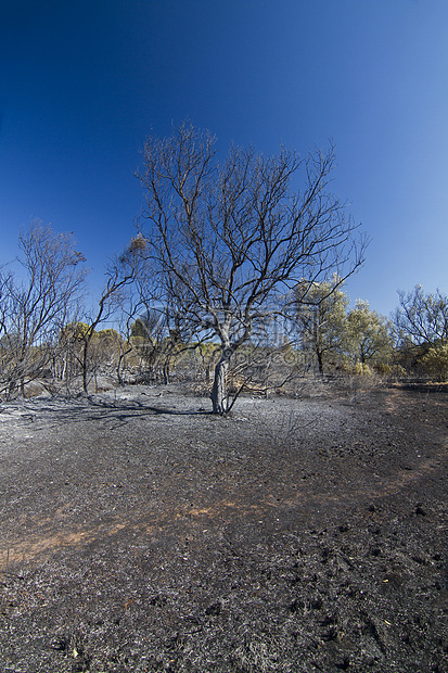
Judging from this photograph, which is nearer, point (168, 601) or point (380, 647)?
point (380, 647)

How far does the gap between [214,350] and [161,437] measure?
6.65 m

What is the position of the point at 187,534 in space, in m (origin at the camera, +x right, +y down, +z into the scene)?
(-0.29, 1.55, 2.48)

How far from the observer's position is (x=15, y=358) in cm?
845

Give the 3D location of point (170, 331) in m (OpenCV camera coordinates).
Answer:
(-1.67, -0.15, 9.96)

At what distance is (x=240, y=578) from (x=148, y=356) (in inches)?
597

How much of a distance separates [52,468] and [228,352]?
14.8ft

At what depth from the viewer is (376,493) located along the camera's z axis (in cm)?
327

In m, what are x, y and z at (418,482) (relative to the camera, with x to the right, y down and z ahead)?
(2.19, 1.65, 3.58)

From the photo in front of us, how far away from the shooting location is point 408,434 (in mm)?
6020

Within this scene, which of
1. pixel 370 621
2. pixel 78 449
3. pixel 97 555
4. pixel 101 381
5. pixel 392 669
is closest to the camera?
pixel 392 669

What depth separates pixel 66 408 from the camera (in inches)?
338

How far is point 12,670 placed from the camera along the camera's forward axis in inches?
52.3

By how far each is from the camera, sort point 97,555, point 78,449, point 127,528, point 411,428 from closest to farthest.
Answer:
point 97,555 → point 127,528 → point 78,449 → point 411,428

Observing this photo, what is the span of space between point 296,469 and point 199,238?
557cm

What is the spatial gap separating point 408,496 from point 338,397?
9844 mm

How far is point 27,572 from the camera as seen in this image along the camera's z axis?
79.5 inches

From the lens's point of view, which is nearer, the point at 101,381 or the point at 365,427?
the point at 365,427

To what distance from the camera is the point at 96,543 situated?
2355 mm

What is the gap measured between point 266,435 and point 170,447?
5.93 feet

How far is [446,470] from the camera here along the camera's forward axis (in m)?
3.93

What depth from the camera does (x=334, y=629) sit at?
4.98ft

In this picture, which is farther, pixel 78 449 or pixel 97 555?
pixel 78 449
